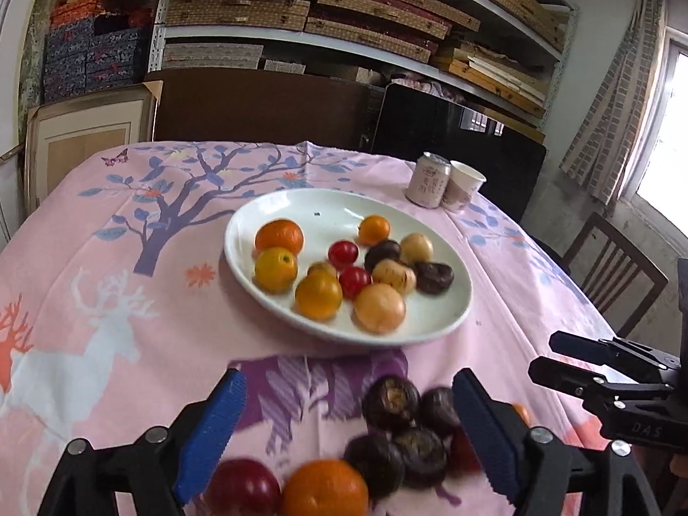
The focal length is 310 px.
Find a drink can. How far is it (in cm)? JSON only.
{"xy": [432, 172], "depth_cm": 47.8}
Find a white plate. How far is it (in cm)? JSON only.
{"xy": [326, 215], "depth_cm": 38.7}
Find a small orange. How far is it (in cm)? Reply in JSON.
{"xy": [326, 497], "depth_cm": 12.6}
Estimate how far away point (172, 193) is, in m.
0.36
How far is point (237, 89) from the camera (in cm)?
89.5
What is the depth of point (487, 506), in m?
0.16
